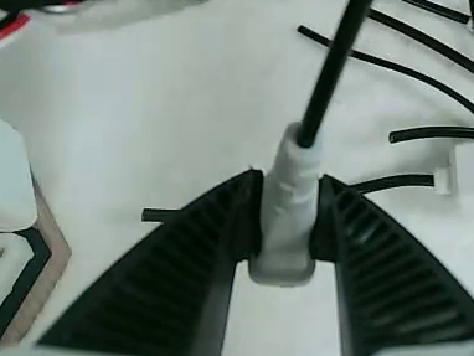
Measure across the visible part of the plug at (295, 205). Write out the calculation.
Actual span ≈ 1.2 cm
Edge pixels: (262, 200), (316, 208)
Apparent span = √((316 - 262)² + (208 - 200)²) = 55 px
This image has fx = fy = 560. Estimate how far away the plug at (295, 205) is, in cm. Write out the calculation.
Distance from the camera = focal length · actual span / apparent span = 560 · 1.2 / 55 = 12.2 cm
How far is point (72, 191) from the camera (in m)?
0.246
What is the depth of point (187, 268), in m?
0.099
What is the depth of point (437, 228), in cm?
24.8
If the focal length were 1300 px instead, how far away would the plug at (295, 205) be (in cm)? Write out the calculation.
Distance from the camera = focal length · actual span / apparent span = 1300 · 1.2 / 55 = 28.4 cm
